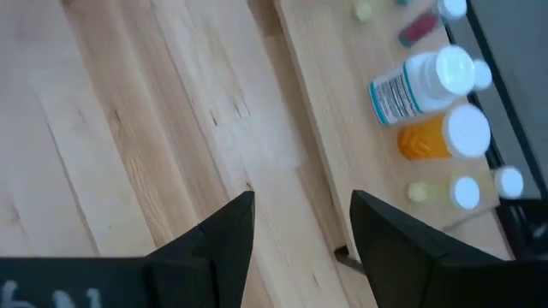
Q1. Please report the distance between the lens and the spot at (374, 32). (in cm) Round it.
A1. 30cm

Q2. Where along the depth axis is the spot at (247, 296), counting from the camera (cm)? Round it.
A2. 28cm

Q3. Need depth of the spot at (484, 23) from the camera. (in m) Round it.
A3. 1.63m

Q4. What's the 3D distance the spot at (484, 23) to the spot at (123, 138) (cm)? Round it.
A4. 208cm

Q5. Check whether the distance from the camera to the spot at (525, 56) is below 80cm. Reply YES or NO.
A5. NO

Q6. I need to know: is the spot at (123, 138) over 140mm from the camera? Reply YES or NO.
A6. YES

